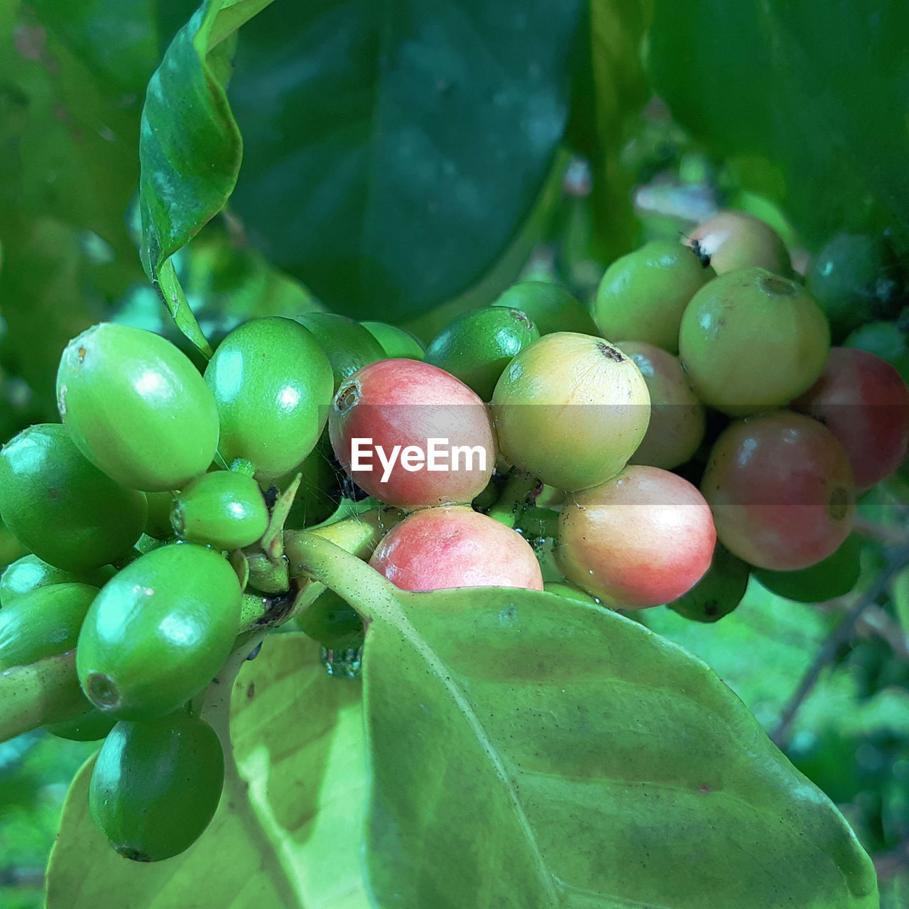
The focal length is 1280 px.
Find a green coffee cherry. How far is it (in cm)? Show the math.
Pixel: (158, 632)
Opposite edges: (98, 706), (220, 555)
Size in the image = sqrt((220 - 98)^2 + (706 - 555)^2) = 194 px
Real size ≈ 1.6 cm
Depth = focal length * real size / size in the image = 1280 * 1.6 / 194 = 10.6 cm
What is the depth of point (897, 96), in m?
0.15
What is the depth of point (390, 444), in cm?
12.2
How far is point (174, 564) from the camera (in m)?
0.10
